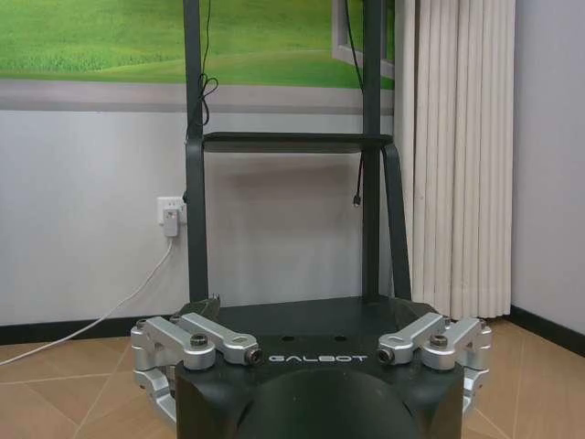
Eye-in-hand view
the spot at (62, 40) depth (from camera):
99.3cm
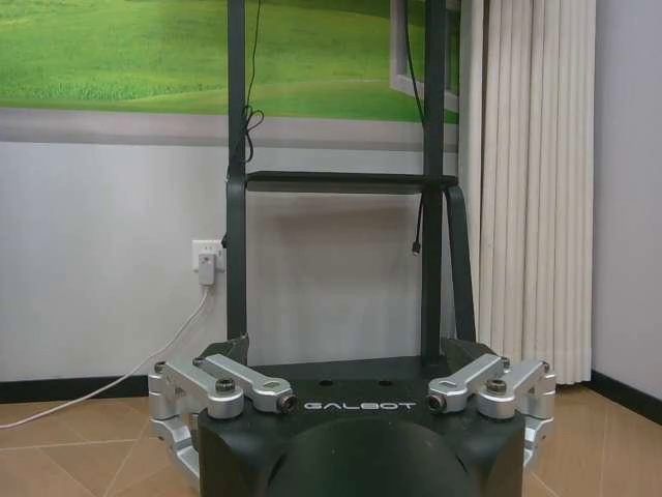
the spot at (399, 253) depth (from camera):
119.3cm
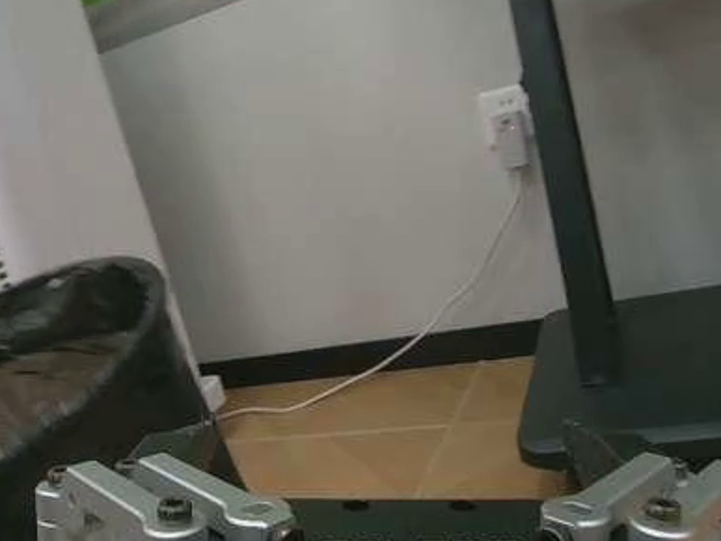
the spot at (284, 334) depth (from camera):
137.0cm
